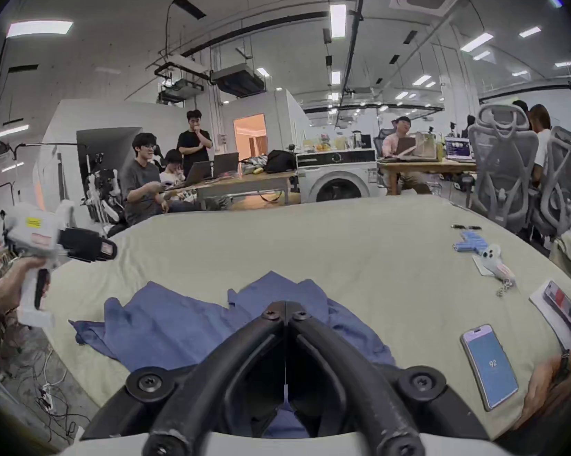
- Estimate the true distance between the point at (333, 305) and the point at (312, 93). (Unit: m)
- 8.797 meters.
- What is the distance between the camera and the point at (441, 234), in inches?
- 20.3 inches.
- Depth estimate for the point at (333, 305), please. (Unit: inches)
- 13.1 inches.
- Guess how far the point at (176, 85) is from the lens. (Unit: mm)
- 3969 millimeters.
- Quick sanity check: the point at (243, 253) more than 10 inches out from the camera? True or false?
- True.
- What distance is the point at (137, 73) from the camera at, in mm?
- 3490 millimeters.
